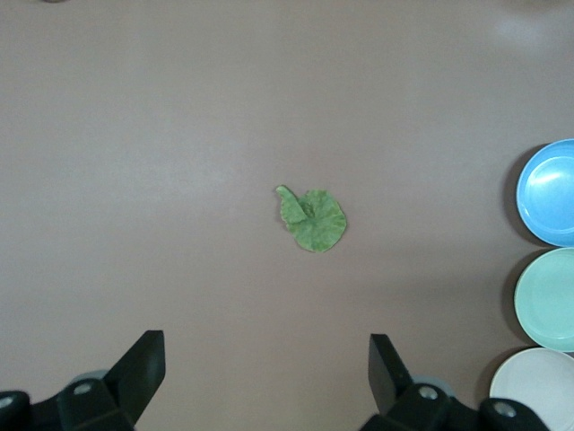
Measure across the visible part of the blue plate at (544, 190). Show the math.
Actual span ~ 17.5 cm
Edges: (545, 146), (545, 241)
Apparent span = 241 - 146 = 95 px
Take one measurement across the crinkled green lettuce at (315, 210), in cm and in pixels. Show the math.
Actual span ~ 10.3 cm
Edges: (287, 226), (335, 200)
Apparent span = sqrt((335 - 287)**2 + (226 - 200)**2) = 55 px
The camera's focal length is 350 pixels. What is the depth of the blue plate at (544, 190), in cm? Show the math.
Depth = focal length * actual span / apparent span = 350 * 17.5 / 95 = 64.5 cm
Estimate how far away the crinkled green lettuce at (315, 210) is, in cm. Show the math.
Depth = focal length * actual span / apparent span = 350 * 10.3 / 55 = 65.5 cm
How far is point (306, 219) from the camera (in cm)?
65.8
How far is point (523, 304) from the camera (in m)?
0.649
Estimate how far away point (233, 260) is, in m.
0.668
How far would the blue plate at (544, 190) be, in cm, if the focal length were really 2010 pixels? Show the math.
Depth = focal length * actual span / apparent span = 2010 * 17.5 / 95 = 370.3 cm
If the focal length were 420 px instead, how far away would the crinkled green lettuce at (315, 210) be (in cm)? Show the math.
Depth = focal length * actual span / apparent span = 420 * 10.3 / 55 = 78.7 cm
